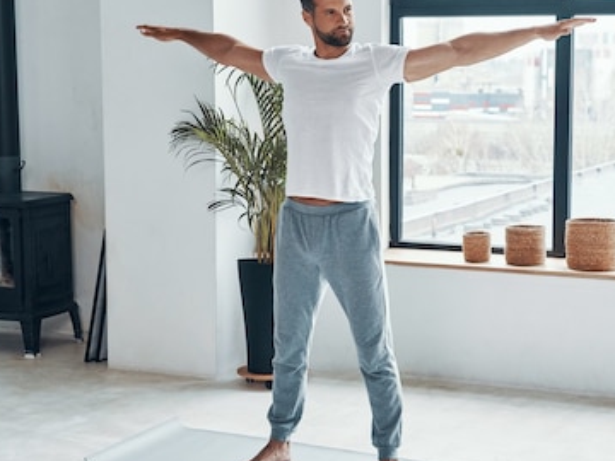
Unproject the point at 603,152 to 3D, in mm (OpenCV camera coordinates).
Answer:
(1300, -341, 5388)

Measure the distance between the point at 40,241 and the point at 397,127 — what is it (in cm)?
180

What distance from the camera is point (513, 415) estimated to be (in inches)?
192

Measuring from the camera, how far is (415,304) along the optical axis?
5.52 meters

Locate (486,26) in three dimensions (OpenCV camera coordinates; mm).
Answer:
(806, -923, 5565)

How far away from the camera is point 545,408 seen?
16.3 ft

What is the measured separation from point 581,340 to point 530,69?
123 centimetres

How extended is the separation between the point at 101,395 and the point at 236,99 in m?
1.41

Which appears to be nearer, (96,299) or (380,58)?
(380,58)

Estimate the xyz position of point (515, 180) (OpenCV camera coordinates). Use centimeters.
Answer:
(94, -23, 558)

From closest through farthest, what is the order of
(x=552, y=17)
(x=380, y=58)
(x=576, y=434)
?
(x=380, y=58)
(x=576, y=434)
(x=552, y=17)

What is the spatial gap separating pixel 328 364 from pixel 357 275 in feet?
6.25

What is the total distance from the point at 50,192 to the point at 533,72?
8.32 ft

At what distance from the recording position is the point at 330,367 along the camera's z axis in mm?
5692

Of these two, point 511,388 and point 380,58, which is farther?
point 511,388

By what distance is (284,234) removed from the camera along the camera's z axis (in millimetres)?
3973

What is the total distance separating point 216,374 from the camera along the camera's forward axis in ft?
18.1

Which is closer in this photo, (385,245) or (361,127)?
(361,127)

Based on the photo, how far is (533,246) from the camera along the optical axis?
5.31 meters

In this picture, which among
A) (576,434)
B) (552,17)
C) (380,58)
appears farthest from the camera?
(552,17)

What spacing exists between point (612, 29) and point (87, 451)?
280 cm

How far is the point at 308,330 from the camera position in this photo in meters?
4.06

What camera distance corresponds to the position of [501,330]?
5.36 m
